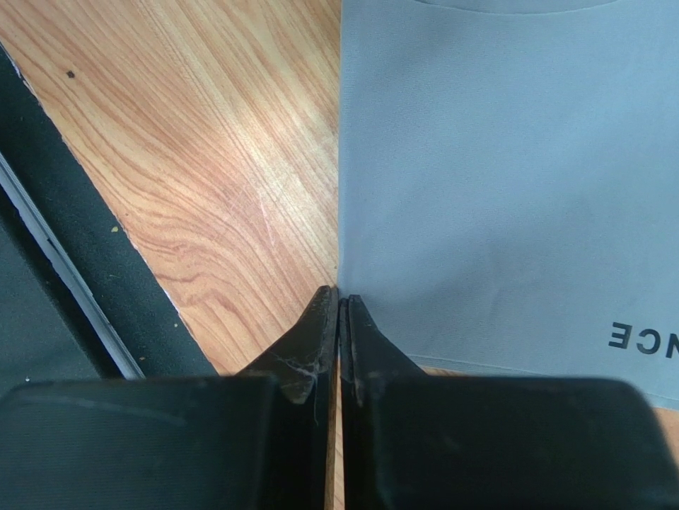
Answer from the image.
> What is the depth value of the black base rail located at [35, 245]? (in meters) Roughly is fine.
0.18m
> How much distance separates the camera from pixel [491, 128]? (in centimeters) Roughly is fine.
14cm
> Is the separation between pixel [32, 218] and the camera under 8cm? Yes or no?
no
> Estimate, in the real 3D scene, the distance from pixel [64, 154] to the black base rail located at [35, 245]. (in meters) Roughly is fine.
0.04m
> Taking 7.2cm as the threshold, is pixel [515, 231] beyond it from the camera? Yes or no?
yes
